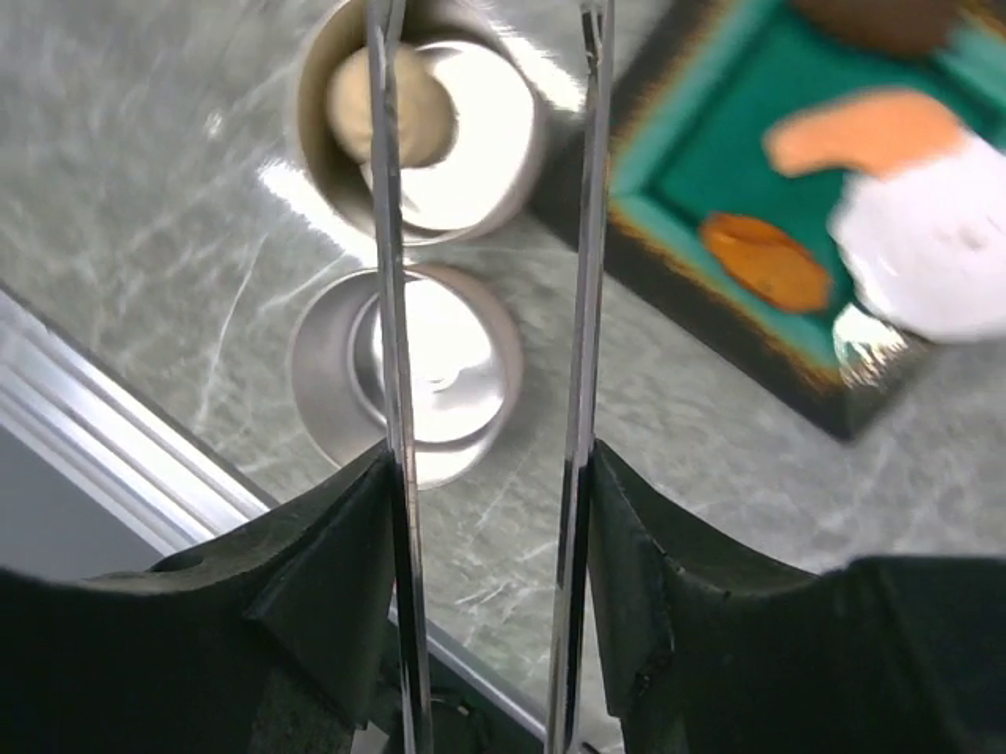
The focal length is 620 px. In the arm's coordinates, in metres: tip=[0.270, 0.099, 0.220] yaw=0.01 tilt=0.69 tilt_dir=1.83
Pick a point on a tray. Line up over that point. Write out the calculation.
Tray: at (725, 66)
Spot straight below the gripper: (581, 329)
Offset right in the image ≈ 0.067 m
Offset up in the image ≈ 0.131 m
Image right, in the arm's axes = (cos(yaw), sin(yaw)) = (cos(0.01), sin(0.01)) = (1.000, 0.010)
Image up, in the arm's axes = (-sin(yaw), cos(yaw)) = (-0.010, 1.000)
Move = offset right * image right + offset up * image up = 0.067 * (1.000, 0.010) + 0.131 * (-0.010, 1.000) = (0.066, 0.132) m
Target = tip + move = (0.270, 0.099) + (0.066, 0.132) = (0.336, 0.231) m
Length of the move = sqrt(0.066^2 + 0.132^2) = 0.148 m
Lined up before moving (within 0.02 m)? 0.148 >= 0.02, so no
